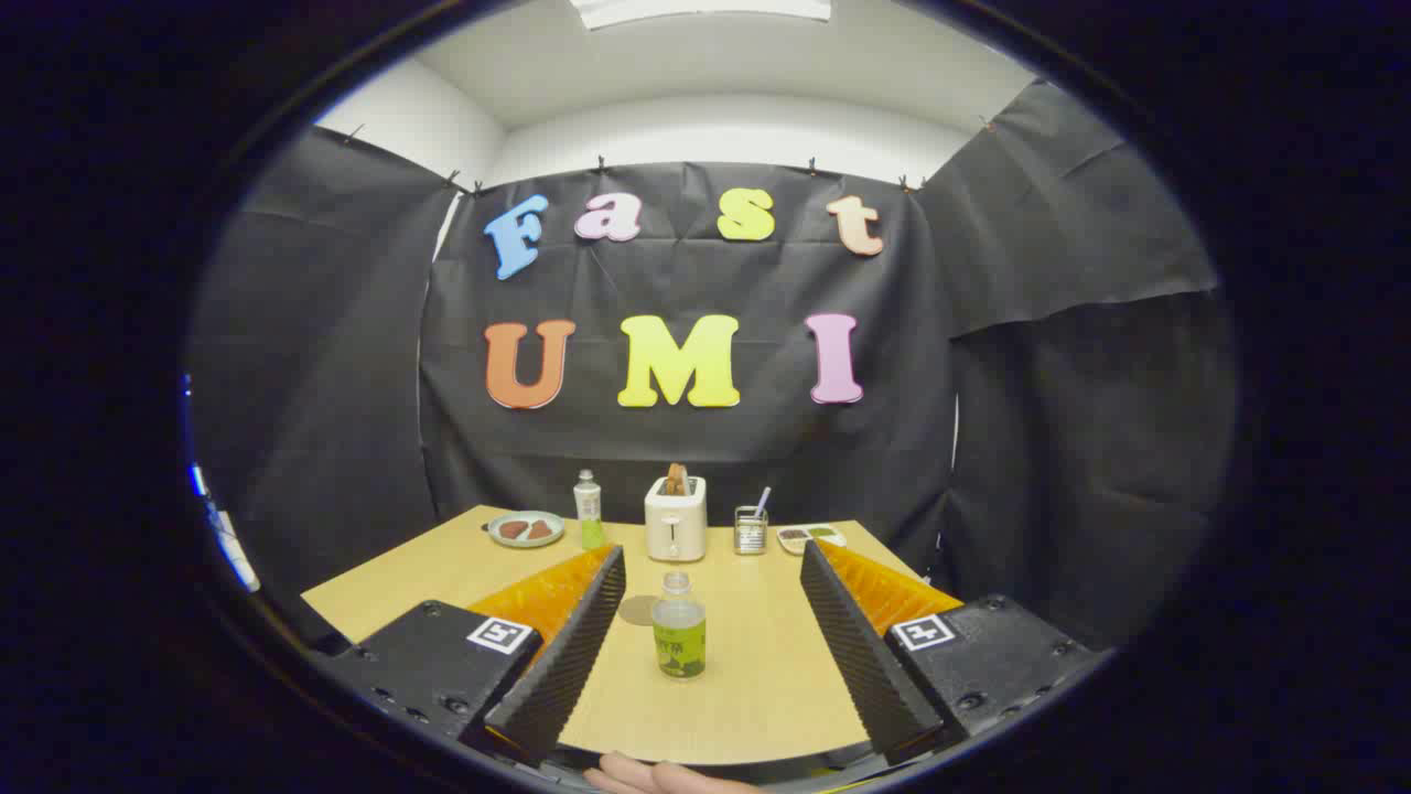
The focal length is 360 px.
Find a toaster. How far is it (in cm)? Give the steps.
Location: (675, 517)
Opposite edges: (645, 518), (706, 518)
Size in the image = 706 − 645 = 61 px
True size ≈ 12.9 cm
Distance = focal length × true size / size in the image = 360 × 12.9 / 61 = 76.1 cm
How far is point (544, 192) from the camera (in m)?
1.018
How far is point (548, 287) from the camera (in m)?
1.015
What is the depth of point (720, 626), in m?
0.451
